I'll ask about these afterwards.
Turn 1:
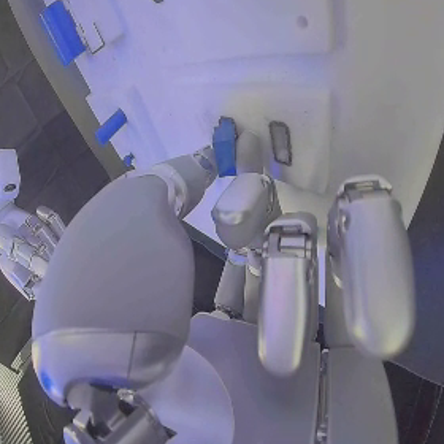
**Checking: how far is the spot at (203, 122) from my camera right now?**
Around 146 mm

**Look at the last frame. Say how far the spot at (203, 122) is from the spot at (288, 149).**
Around 65 mm

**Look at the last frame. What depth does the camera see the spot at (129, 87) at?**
Around 182 mm

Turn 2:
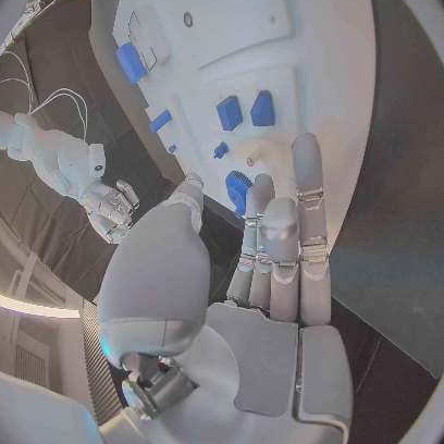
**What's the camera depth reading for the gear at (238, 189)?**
Around 215 mm

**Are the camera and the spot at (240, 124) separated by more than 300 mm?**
No

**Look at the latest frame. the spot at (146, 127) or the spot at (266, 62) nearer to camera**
The spot at (266, 62)

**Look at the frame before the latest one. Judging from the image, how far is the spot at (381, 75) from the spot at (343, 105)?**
Around 21 mm

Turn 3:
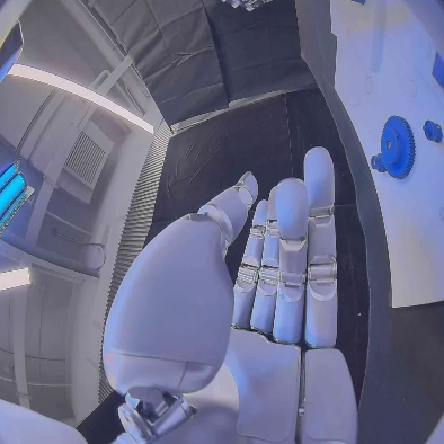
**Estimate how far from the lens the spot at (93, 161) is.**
Around 1470 mm

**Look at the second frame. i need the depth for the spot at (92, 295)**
Around 954 mm

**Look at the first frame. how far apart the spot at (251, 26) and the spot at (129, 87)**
Around 153 mm

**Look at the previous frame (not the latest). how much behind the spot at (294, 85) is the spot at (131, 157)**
Around 867 mm

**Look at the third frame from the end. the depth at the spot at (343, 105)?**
Around 83 mm

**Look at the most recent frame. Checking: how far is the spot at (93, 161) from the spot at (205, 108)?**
Around 1479 mm

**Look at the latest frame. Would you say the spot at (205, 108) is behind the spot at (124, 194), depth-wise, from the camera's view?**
No

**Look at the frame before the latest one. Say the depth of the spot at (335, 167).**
Around 97 mm

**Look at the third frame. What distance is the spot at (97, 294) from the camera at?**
Around 1124 mm

